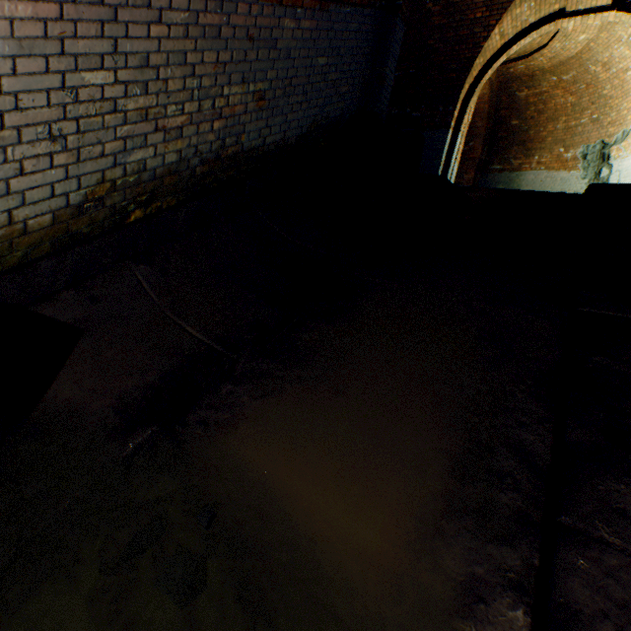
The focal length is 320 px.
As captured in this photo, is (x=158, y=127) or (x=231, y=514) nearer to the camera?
(x=231, y=514)

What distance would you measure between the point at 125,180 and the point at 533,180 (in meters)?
13.5

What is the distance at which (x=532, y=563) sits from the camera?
1111mm

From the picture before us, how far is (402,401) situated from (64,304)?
7.51 ft

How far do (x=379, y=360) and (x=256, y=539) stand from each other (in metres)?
1.13

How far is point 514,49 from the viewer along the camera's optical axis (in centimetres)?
797

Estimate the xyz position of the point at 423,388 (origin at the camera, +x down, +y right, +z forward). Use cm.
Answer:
(41, 60, 175)

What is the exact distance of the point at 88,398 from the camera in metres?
1.76

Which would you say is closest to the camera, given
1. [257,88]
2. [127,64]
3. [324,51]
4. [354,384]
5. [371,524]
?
[371,524]

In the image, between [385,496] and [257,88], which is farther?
[257,88]

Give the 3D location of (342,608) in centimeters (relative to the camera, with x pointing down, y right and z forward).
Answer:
(99, 9, 107)

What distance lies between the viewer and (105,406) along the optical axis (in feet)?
5.64

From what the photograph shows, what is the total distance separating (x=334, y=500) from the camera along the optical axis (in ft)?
4.41

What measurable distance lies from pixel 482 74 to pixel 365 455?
10.6 meters

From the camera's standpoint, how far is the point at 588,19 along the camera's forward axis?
7.13 meters

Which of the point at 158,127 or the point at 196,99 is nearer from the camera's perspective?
the point at 158,127

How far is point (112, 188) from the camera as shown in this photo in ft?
8.01

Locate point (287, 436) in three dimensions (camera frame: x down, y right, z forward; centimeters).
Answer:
(62, -14, 161)

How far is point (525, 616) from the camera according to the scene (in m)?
1.01

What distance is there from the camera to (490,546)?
116 centimetres

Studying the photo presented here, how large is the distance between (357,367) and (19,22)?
9.19 ft

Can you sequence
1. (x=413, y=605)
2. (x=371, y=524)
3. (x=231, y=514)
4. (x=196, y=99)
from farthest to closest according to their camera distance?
(x=196, y=99), (x=231, y=514), (x=371, y=524), (x=413, y=605)

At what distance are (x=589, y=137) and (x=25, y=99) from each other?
13615 millimetres
